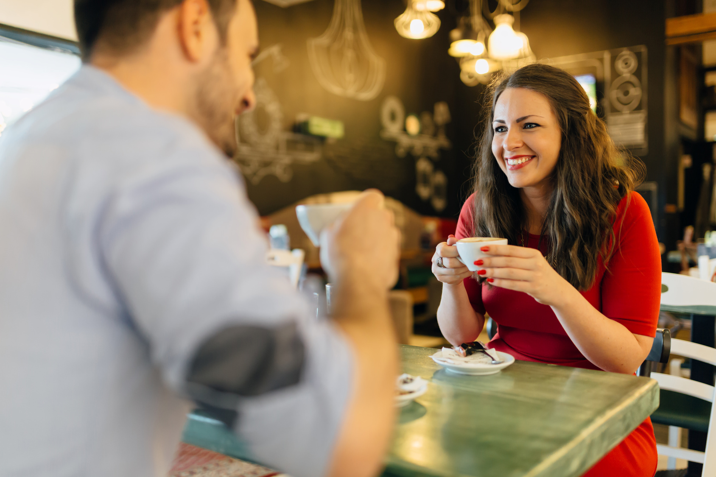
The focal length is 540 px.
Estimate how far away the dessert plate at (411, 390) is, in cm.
101.4
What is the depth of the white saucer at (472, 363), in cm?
119.1
